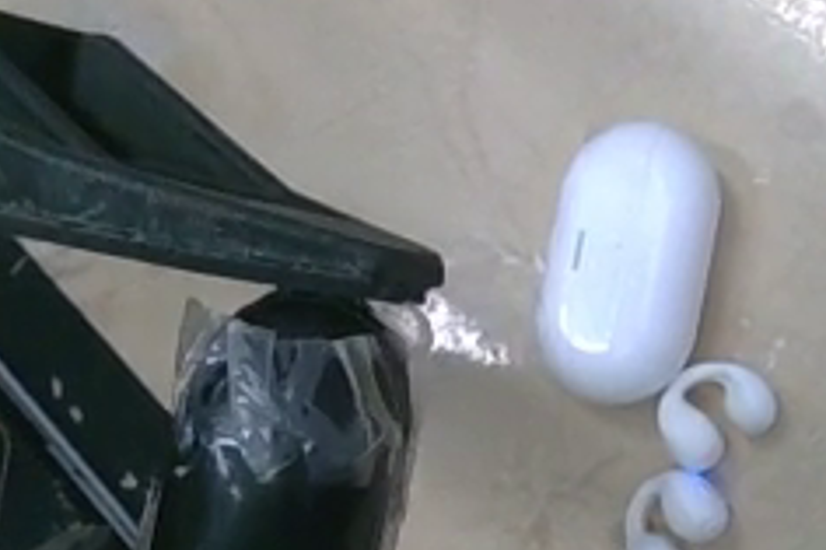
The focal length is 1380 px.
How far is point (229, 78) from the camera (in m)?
0.40
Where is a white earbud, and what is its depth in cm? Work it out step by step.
Pixel: (691, 436)
Opposite edges: (666, 440), (760, 378)
Size in pixels = √((760 − 666)² + (440 − 378)²) = 113 px
Real size ≈ 2.6 cm
Distance = focal length × real size / size in pixels = 1380 × 2.6 / 113 = 31.8 cm
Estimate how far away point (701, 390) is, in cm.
33.1
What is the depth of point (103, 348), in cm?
40.7
